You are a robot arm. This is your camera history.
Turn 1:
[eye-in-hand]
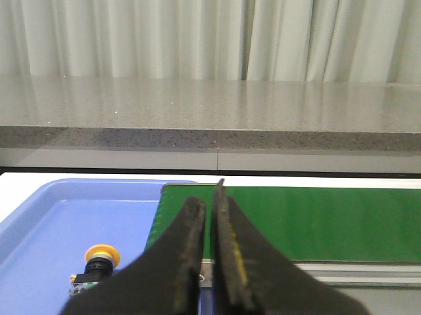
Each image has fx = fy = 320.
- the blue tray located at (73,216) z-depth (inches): 19.1
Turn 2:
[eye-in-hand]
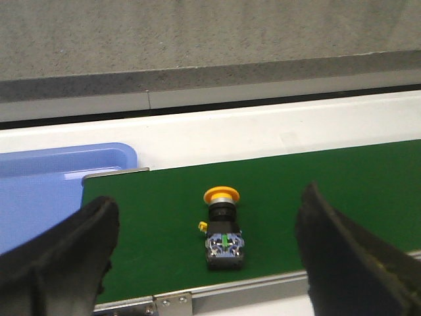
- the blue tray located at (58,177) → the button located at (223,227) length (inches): 10.8
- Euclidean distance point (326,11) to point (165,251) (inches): 22.3
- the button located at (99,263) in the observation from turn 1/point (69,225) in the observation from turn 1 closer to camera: button located at (99,263) in the observation from turn 1
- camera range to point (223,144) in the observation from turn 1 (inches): 24.1
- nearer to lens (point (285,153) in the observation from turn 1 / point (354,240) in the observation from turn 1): point (354,240) in the observation from turn 1
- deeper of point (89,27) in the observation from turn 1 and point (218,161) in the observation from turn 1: point (89,27) in the observation from turn 1
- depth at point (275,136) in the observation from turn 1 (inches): 23.7
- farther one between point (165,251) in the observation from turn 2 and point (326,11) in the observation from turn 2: point (326,11) in the observation from turn 2
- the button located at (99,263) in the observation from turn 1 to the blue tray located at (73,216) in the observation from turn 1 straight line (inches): 6.3
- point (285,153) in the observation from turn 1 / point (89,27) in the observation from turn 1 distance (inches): 31.6
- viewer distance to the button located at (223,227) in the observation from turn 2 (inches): 12.3
